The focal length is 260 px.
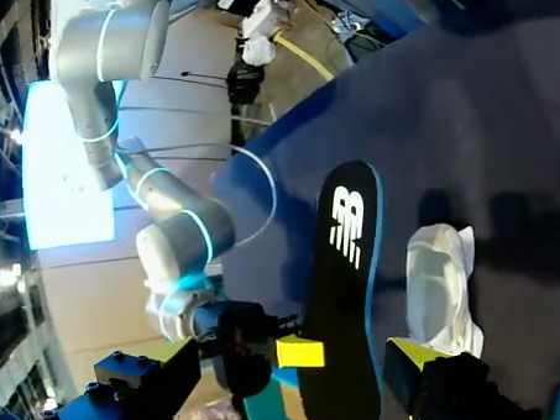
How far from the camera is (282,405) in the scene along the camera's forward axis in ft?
2.255

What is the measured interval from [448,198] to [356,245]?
0.279 m

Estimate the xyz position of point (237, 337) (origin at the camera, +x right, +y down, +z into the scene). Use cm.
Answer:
(-4.3, 12.6, 23.6)

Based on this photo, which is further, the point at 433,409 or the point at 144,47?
the point at 144,47

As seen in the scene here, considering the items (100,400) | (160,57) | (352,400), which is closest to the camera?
(100,400)

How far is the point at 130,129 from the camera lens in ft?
6.076

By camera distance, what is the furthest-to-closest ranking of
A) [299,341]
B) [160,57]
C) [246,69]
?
[246,69] > [160,57] > [299,341]

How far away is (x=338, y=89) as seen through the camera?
1.755 feet

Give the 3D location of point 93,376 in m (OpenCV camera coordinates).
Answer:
(-1.706, 1.382, 1.517)

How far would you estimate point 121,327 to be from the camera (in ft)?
5.702

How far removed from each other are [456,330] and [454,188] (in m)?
0.217

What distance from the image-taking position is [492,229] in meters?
0.289

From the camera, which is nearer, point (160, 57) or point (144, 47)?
point (144, 47)

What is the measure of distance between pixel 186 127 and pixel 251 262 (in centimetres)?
177.4

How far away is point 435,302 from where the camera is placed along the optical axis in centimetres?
30.2

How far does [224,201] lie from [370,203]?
2.845 feet

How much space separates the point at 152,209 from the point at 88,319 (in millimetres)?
1899

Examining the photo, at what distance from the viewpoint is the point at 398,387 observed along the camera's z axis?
7.9 cm

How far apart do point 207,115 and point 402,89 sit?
217.5cm

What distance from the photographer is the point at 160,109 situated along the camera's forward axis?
200.9 centimetres

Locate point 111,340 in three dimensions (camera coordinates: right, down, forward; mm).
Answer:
(-1453, 1038, 1674)

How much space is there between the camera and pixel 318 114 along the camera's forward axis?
23.12 inches

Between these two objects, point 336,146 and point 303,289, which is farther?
point 303,289
